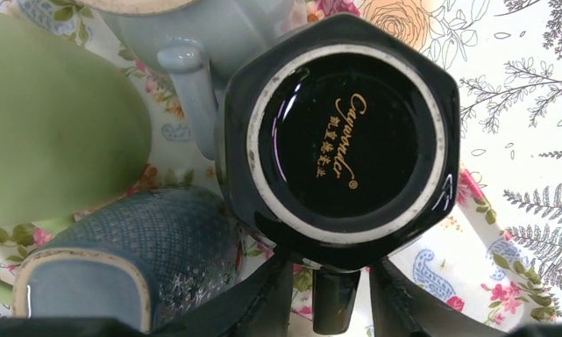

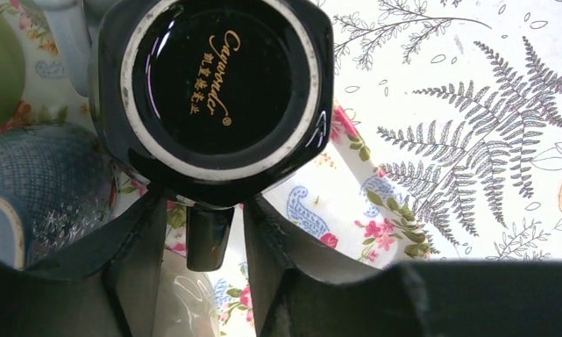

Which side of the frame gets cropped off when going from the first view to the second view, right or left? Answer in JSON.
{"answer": "left"}

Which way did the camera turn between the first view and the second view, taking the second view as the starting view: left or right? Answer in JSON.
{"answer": "left"}

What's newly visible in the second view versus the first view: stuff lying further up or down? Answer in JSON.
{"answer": "down"}

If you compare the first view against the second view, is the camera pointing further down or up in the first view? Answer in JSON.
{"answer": "up"}

